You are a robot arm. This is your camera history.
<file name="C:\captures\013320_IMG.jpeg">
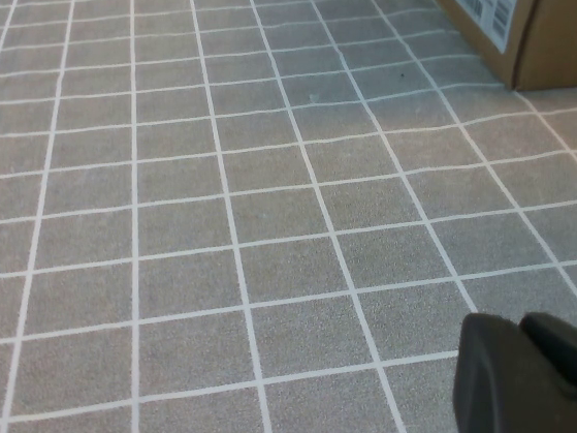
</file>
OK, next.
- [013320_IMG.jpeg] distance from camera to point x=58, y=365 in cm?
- Point x=58, y=365 appears at a camera distance of 25.5 cm.
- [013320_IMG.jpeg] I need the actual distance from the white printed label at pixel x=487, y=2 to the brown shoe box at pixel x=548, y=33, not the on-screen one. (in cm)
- The real-world distance between the white printed label at pixel x=487, y=2 and the brown shoe box at pixel x=548, y=33 is approximately 6.9 cm.
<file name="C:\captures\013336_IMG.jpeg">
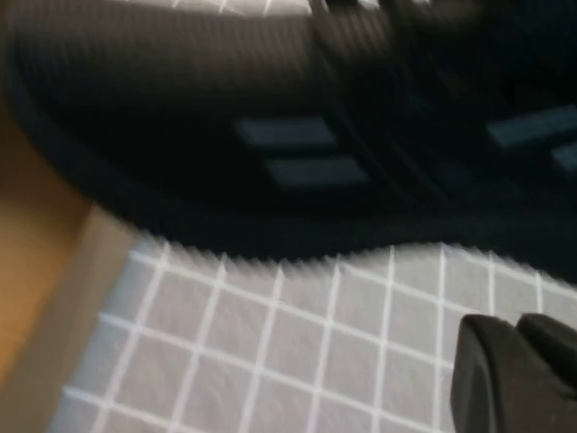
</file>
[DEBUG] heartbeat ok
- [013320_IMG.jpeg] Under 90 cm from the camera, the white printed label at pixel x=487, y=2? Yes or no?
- Yes.
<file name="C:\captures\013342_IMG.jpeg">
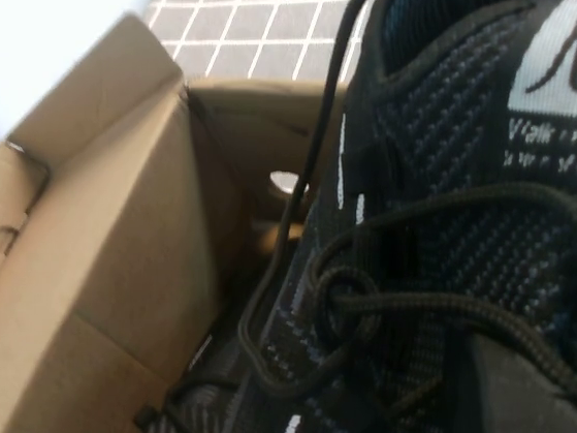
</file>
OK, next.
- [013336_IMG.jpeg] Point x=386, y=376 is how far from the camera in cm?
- Relative to the camera, point x=386, y=376 sits at a depth of 41.3 cm.
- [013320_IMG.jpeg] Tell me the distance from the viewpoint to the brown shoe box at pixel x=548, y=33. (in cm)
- The camera sees the brown shoe box at pixel x=548, y=33 at a depth of 37.3 cm.
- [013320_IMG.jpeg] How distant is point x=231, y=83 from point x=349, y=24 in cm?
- As the crow flies, point x=349, y=24 to point x=231, y=83 is 12.0 cm.
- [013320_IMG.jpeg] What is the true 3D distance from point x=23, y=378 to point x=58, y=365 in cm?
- distance from point x=23, y=378 to point x=58, y=365 is roughly 1.4 cm
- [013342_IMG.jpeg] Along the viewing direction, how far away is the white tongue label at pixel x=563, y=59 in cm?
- Relative to the camera, the white tongue label at pixel x=563, y=59 sits at a depth of 10.2 cm.
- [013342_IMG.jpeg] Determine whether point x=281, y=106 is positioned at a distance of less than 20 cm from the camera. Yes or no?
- No.
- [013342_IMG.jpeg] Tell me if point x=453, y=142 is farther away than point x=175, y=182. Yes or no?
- No.
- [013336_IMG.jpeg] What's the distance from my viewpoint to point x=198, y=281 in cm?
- Point x=198, y=281 appears at a camera distance of 42.0 cm.
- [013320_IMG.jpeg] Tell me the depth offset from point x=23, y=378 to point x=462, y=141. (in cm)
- From the camera, point x=462, y=141 is more distant than point x=23, y=378 by 12.2 cm.
